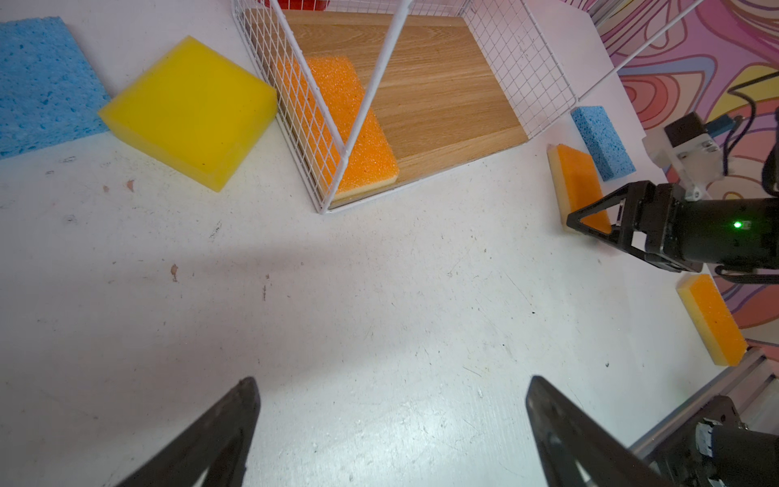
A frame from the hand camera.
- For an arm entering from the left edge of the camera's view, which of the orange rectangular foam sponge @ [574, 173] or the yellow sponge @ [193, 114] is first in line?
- the yellow sponge
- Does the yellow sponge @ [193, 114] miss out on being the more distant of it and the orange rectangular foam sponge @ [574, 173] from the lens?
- yes
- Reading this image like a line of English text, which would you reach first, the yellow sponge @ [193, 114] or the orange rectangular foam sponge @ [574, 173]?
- the yellow sponge
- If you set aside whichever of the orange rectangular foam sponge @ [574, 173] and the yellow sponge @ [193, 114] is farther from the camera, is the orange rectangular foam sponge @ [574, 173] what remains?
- no
